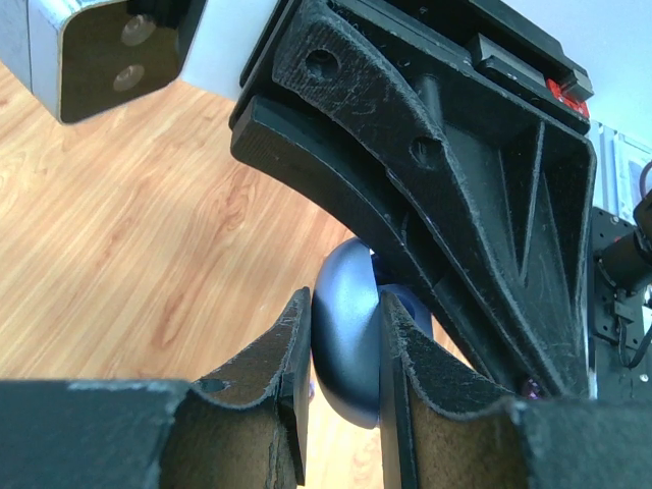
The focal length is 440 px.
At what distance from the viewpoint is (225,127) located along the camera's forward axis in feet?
1.650

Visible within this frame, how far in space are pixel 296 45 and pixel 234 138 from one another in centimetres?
3.9

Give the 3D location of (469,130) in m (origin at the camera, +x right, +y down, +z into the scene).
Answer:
(0.042, -0.033, 0.127)

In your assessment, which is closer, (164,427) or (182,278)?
(164,427)

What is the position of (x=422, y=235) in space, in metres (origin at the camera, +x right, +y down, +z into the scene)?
(0.028, -0.003, 0.127)

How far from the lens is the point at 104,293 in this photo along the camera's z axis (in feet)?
1.240

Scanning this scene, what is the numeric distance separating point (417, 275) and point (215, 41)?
9.2cm

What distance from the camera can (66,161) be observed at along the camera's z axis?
1.418ft

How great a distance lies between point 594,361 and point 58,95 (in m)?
0.529

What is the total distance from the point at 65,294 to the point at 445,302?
348 mm

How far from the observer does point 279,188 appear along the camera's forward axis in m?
0.478

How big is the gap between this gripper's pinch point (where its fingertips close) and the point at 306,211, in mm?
328

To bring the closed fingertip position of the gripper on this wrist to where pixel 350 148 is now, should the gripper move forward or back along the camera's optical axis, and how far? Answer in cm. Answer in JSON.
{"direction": "back", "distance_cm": 2.3}

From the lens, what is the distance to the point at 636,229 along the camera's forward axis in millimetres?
473

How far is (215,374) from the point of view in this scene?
0.268 feet

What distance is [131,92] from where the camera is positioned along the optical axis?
12.9 cm

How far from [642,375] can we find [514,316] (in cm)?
47.9

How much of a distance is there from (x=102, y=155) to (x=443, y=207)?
0.424 m

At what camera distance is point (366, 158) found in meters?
0.127

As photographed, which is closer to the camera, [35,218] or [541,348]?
[541,348]

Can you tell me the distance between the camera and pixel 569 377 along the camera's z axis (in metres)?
0.115

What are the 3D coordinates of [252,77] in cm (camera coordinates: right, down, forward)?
(-2.0, -4.5, 12.2)

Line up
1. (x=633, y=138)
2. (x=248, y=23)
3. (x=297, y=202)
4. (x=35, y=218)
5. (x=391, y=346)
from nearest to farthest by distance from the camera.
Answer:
(x=391, y=346), (x=248, y=23), (x=35, y=218), (x=297, y=202), (x=633, y=138)

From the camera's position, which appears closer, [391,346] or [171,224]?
[391,346]

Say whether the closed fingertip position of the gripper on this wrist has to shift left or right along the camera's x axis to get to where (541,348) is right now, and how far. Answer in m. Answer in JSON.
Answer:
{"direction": "right", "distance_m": 0.050}

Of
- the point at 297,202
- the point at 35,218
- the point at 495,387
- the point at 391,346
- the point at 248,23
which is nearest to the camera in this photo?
the point at 495,387

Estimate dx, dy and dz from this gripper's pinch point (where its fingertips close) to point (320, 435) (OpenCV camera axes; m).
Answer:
(-0.012, 0.138, 0.212)
